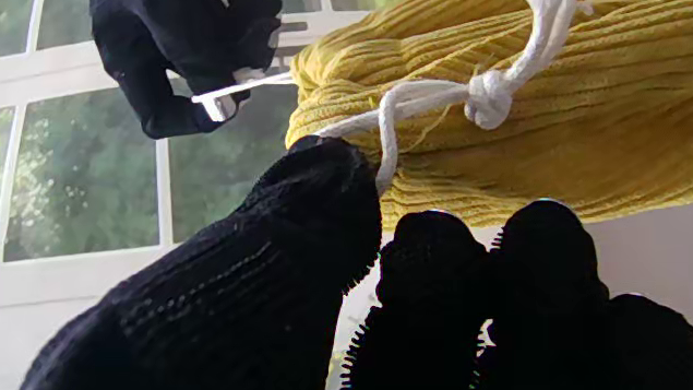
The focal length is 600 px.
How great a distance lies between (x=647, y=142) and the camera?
0.149m

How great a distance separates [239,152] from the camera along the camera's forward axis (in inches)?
24.20

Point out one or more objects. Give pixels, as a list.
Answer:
- white cord (503,81)

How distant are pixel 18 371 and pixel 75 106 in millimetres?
277

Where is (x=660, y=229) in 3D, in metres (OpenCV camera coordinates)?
(0.219, 0.024, 0.426)

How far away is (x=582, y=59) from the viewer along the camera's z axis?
0.142 m

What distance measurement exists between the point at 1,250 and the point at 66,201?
74 millimetres

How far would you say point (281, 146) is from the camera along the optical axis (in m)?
0.618

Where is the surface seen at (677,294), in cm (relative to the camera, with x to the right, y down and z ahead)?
(22.7, 6.8, 42.1)

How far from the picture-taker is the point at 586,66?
14.2 cm

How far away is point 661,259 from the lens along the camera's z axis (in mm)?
434

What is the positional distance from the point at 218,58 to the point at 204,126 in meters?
0.039

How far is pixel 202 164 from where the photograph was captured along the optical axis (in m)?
0.605

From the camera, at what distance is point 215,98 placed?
0.300m

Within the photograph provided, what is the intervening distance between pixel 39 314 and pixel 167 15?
0.379m
